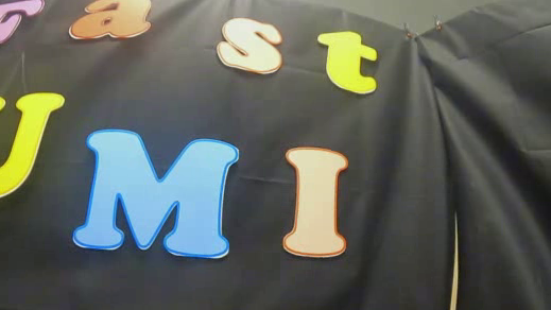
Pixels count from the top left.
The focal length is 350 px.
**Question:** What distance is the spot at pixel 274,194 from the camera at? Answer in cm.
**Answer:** It's roughly 79.0 centimeters from the lens.

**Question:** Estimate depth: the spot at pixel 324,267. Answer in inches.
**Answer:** About 29.8 inches from the camera.

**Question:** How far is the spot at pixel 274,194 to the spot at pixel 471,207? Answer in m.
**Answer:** Roughly 0.530 meters.

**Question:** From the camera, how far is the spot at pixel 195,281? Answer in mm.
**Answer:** 662 millimeters.

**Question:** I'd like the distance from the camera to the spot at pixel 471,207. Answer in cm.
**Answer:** Roughly 80.5 centimeters.

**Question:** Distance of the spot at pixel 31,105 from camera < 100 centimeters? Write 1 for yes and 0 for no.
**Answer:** 1

